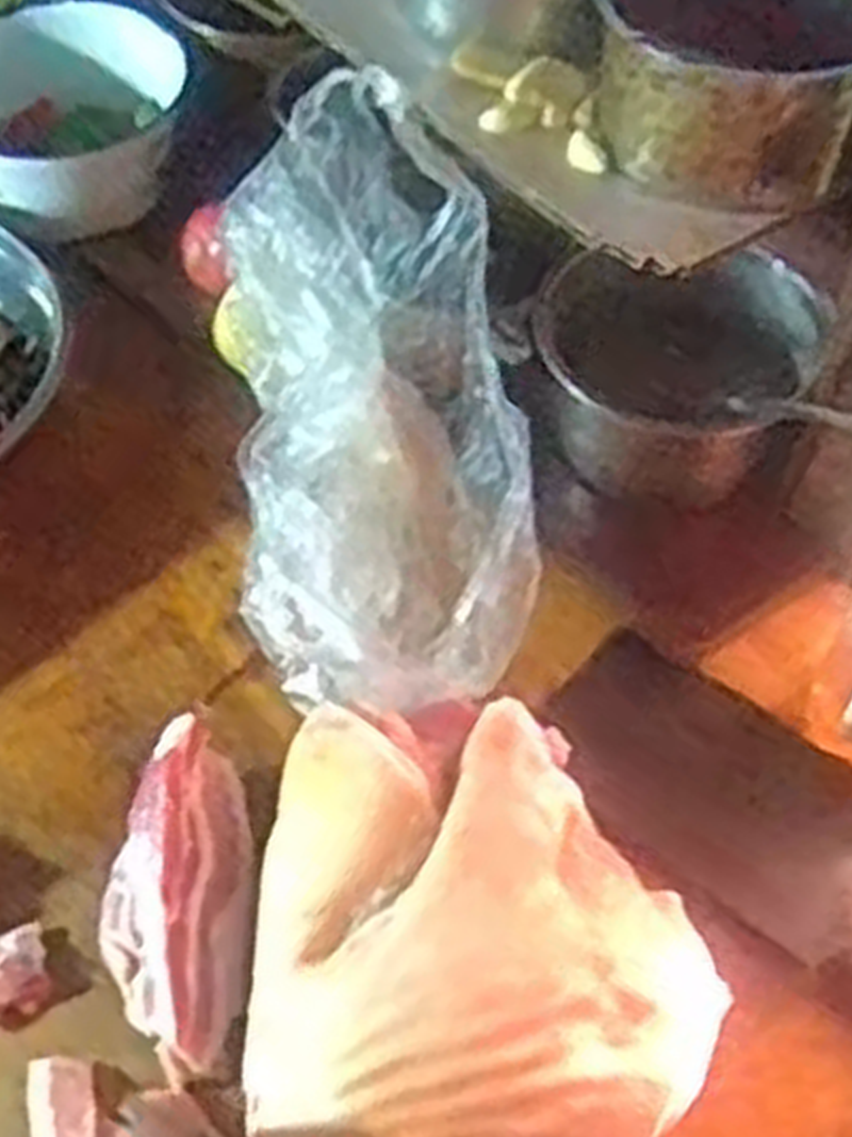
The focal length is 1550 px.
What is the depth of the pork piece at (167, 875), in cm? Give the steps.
Opposite edges: (196, 712), (174, 1082)
Physical size ≈ 17.0 cm
Apparent size = √((196 − 174)² + (1082 − 712)²) = 371 px
Depth = focal length × physical size ÷ apparent size = 1550 × 17.0 ÷ 371 = 71.0 cm
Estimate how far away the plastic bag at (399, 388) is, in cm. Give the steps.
Opposite edges: (361, 68), (399, 712)
Physical size ≈ 33.3 cm
Apparent size = √((399 − 361)² + (712 − 68)²) = 645 px
Depth = focal length × physical size ÷ apparent size = 1550 × 33.3 ÷ 645 = 80.0 cm
